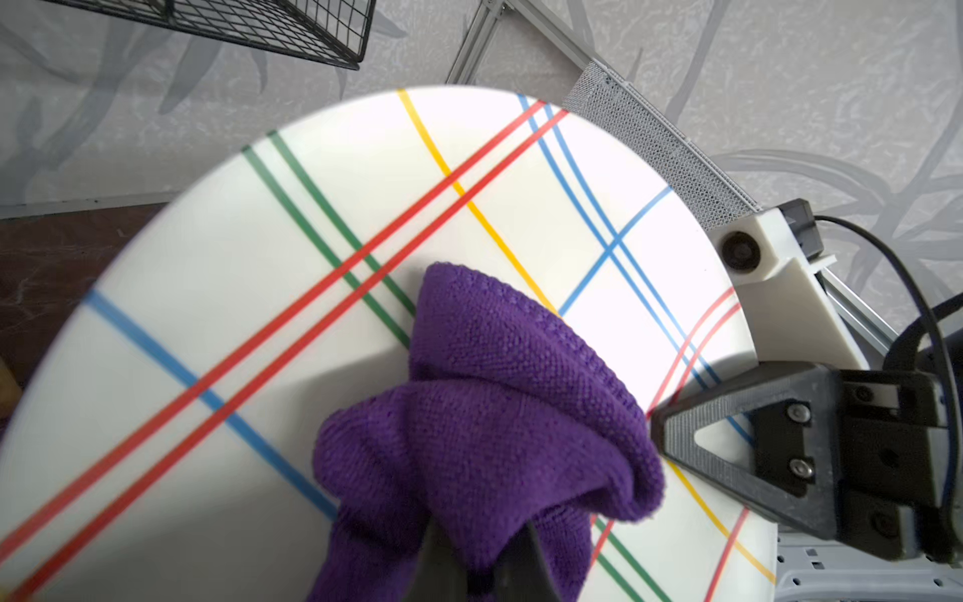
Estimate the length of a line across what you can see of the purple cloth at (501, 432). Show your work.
True size ≈ 7.4 cm
Opposite edges: (319, 432), (647, 432)
Size in pixels = 647 − 319 = 328 px
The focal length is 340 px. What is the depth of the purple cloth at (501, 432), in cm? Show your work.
Distance from the camera = focal length × true size / size in pixels = 340 × 7.4 / 328 = 7.7 cm
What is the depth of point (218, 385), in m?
0.07
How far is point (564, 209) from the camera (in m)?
0.13
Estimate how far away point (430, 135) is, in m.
0.11
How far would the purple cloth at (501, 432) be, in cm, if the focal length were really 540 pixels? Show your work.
Distance from the camera = focal length × true size / size in pixels = 540 × 7.4 / 328 = 12.2 cm
